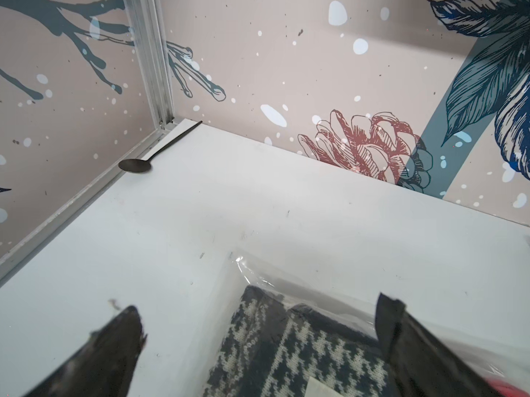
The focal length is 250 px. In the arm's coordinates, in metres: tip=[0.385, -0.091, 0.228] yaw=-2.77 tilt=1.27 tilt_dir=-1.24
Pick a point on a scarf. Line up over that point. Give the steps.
Scarf: at (289, 349)
Going straight down, the gripper lands at: (236, 389)
Offset right in the image: about 0.051 m
Offset up in the image: about 0.029 m
Image right, in the arm's axes = (cos(yaw), sin(yaw)) = (cos(-2.77), sin(-2.77)) = (-0.932, -0.363)
Image up, in the arm's axes = (-sin(yaw), cos(yaw)) = (0.363, -0.932)
Move = offset right * image right + offset up * image up = 0.051 * (-0.932, -0.363) + 0.029 * (0.363, -0.932) = (-0.037, -0.046) m
Goal = tip + move = (0.385, -0.091) + (-0.037, -0.046) = (0.348, -0.137) m
Distance to move = sqrt((-0.037)^2 + (-0.046)^2) = 0.059 m
Lined up before moving (within 0.02 m)? 0.059 >= 0.02, so no
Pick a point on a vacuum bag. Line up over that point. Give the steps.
Vacuum bag: at (253, 269)
Going straight down, the gripper lands at: (236, 389)
Offset right in the image: about 0.017 m
Offset up in the image: about 0.127 m
Image right, in the arm's axes = (cos(yaw), sin(yaw)) = (cos(-2.77), sin(-2.77)) = (-0.932, -0.363)
Image up, in the arm's axes = (-sin(yaw), cos(yaw)) = (0.363, -0.932)
Move = offset right * image right + offset up * image up = 0.017 * (-0.932, -0.363) + 0.127 * (0.363, -0.932) = (0.030, -0.125) m
Goal = tip + move = (0.385, -0.091) + (0.030, -0.125) = (0.415, -0.216) m
Distance to move = sqrt(0.030^2 + (-0.125)^2) = 0.129 m
Lined up before moving (within 0.02 m)? 0.129 >= 0.02, so no
